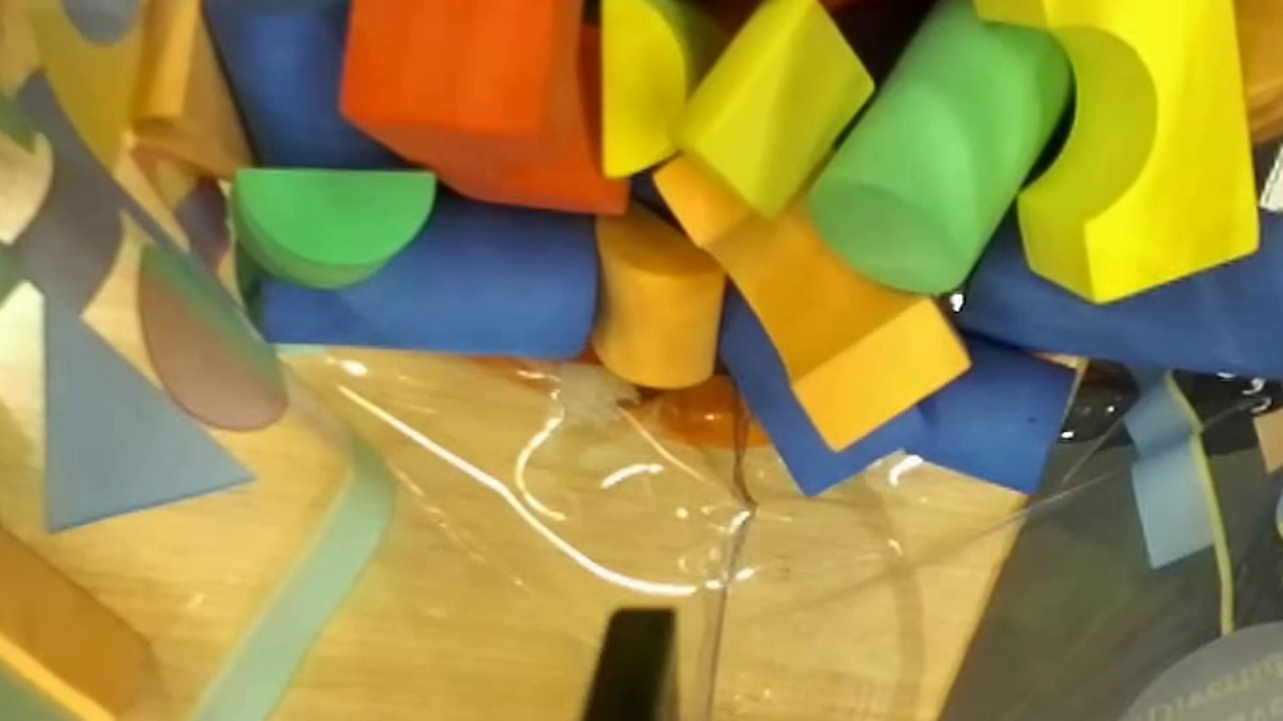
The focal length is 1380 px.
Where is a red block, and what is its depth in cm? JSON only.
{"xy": [466, 93], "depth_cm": 24.4}
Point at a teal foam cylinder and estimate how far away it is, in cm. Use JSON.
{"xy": [910, 202], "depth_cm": 29.0}
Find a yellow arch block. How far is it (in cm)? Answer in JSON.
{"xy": [659, 33], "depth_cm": 27.8}
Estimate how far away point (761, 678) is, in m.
0.483
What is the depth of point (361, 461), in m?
0.274
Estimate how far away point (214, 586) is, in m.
0.423
